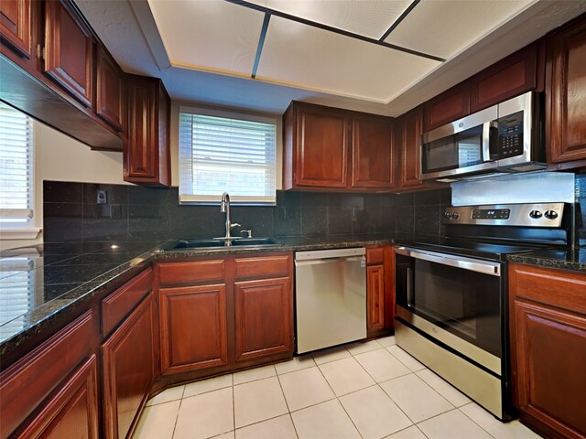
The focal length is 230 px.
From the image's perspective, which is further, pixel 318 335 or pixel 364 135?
pixel 364 135

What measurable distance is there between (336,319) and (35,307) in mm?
1725

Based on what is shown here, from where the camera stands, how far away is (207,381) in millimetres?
1597

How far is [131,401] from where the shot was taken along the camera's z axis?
1.12 m

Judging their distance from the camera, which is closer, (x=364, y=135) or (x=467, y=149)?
(x=467, y=149)

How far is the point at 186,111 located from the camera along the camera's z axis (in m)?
2.04

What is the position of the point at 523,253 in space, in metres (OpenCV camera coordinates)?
(1.26, 0.19, 1.25)

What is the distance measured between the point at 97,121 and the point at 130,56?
0.47m

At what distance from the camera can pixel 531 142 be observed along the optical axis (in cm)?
133

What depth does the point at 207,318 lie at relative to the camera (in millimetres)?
1577

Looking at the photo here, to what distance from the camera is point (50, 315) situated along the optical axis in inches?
23.5

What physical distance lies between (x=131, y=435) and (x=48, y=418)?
0.80 meters

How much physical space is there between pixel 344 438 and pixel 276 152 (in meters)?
2.21

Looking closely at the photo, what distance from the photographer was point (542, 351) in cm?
114

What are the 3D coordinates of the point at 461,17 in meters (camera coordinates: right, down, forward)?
(0.87, -1.04, 1.18)

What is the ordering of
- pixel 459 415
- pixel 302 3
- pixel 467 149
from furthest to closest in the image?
pixel 467 149 → pixel 459 415 → pixel 302 3

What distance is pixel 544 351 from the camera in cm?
113

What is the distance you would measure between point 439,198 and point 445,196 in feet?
0.22

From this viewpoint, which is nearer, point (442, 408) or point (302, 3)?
point (302, 3)

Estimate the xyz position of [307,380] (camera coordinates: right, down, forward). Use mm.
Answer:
(98, 1121, 1590)

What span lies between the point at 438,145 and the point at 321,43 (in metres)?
1.24

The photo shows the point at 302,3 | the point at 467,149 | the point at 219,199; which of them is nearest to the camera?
the point at 302,3

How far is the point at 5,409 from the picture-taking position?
49 cm
